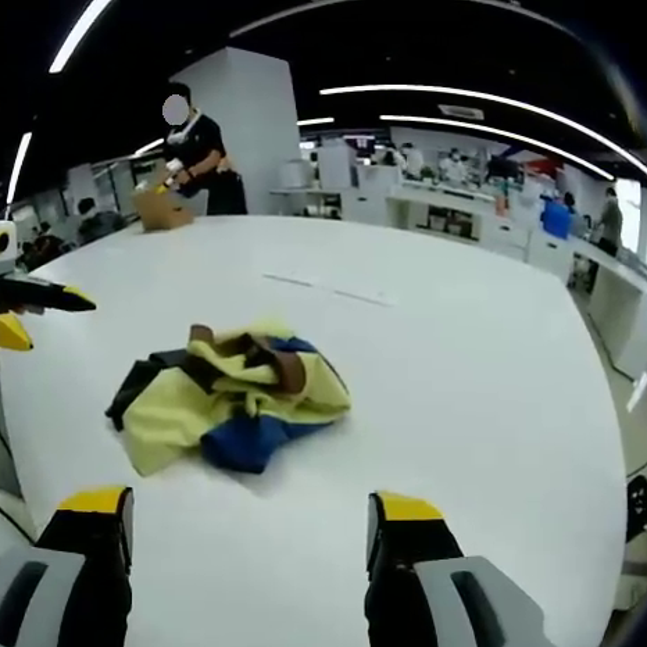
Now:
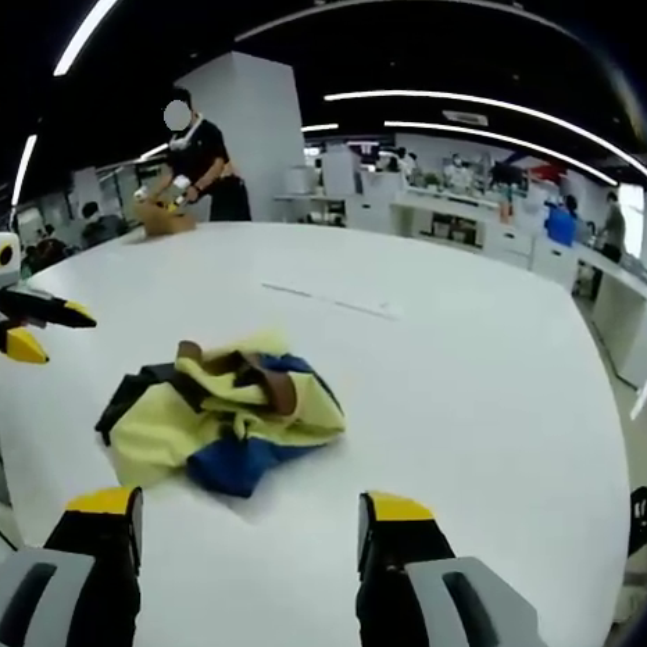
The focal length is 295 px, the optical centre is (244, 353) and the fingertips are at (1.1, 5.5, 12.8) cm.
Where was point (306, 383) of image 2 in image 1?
[314, 363]
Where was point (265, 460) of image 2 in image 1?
[276, 437]
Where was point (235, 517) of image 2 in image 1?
[247, 493]
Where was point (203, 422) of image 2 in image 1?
[215, 403]
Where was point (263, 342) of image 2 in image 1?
[269, 327]
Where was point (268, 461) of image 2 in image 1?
[279, 438]
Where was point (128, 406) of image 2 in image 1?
[139, 390]
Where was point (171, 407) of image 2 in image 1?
[183, 390]
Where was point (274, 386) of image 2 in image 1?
[284, 365]
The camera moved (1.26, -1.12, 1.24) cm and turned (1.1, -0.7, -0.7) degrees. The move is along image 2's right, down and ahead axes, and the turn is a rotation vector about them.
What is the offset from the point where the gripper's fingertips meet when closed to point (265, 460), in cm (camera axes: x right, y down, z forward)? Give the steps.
Match in image 1: (276, 437)
Lens distortion: too large to triangulate
Depth by eye ≈ 22.9 cm
Right of the camera ≈ 1.8 cm
Down from the camera ≈ 8.7 cm
From the fingertips = (right, down, depth) - fingertips = (1.8, 8.7, 22.9) - (1.1, 5.5, 12.8) = (0.7, 3.2, 10.1) cm
Would the fingertips close on that exact spot? no
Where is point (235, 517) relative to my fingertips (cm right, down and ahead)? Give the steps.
Match in image 1: (247, 493)
Lens distortion: too large to triangulate
Depth by eye ≈ 21.7 cm
Right of the camera ≈ -0.7 cm
Down from the camera ≈ 13.5 cm
From the fingertips = (right, down, depth) - fingertips = (-0.7, 13.5, 21.7) - (1.1, 5.5, 12.8) = (-1.8, 8.0, 8.9) cm
Would the fingertips close on that exact spot? no
